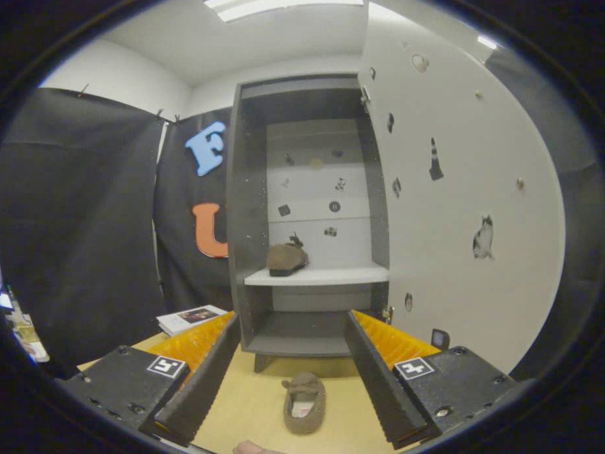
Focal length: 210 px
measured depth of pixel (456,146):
153 millimeters
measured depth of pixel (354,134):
714 millimeters
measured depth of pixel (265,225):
685 millimeters
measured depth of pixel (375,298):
628 millimeters
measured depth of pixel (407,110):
235 millimeters
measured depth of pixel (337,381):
413 millimeters
